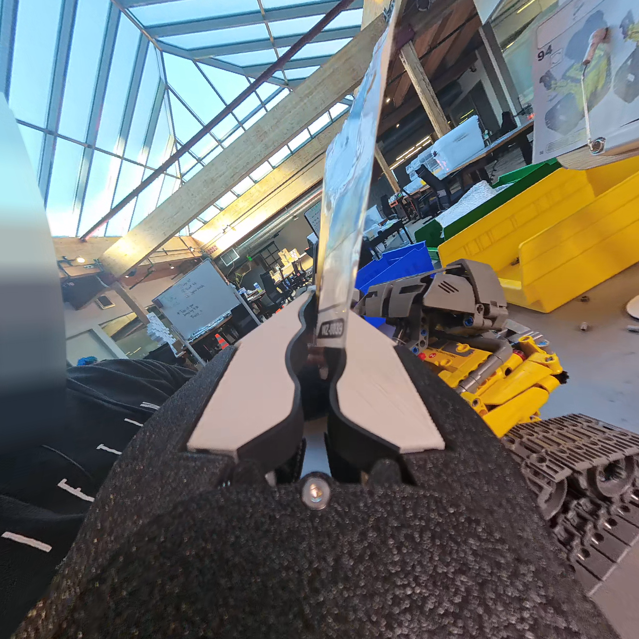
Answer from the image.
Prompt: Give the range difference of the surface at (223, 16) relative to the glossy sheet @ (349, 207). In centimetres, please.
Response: 444

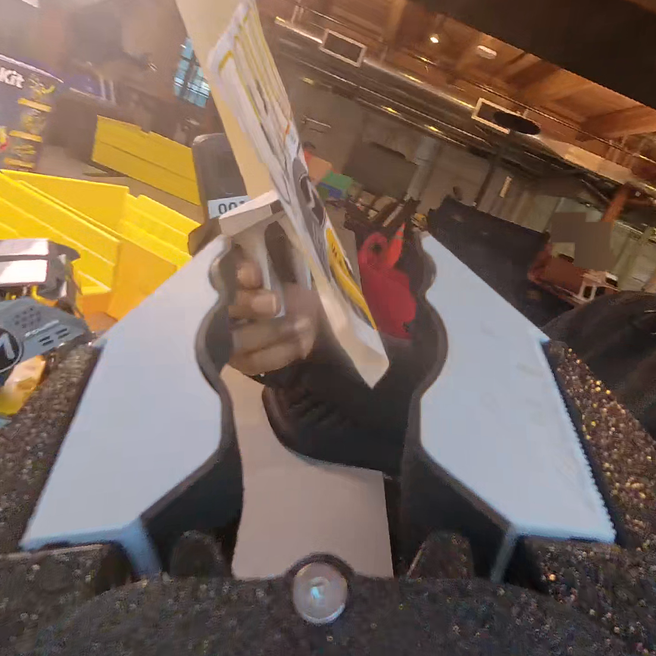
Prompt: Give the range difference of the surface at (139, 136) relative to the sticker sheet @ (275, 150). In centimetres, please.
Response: 85

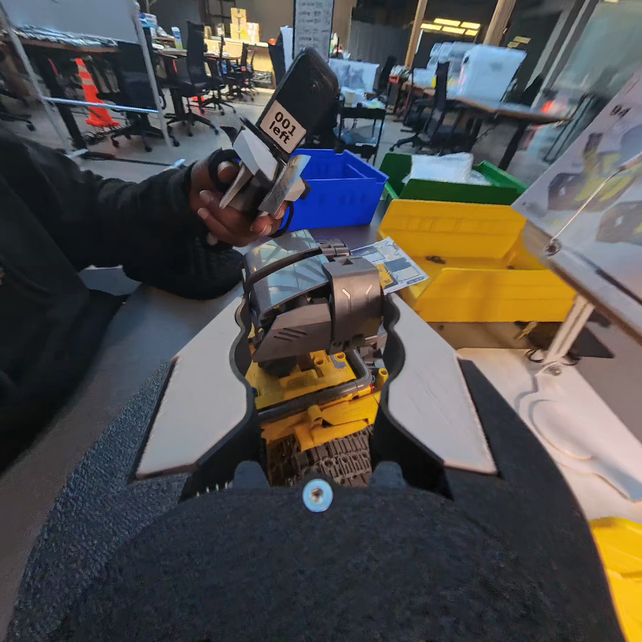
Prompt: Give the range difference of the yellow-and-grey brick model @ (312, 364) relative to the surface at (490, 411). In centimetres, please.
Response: 10

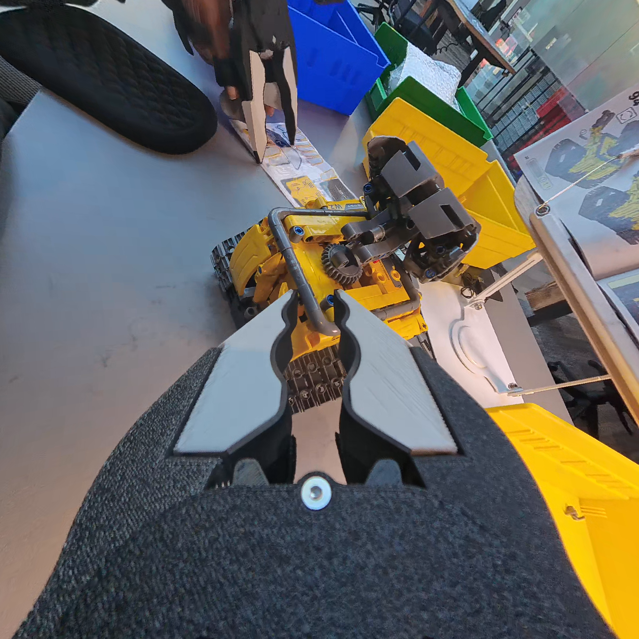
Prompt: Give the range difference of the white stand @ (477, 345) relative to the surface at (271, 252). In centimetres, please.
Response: 22

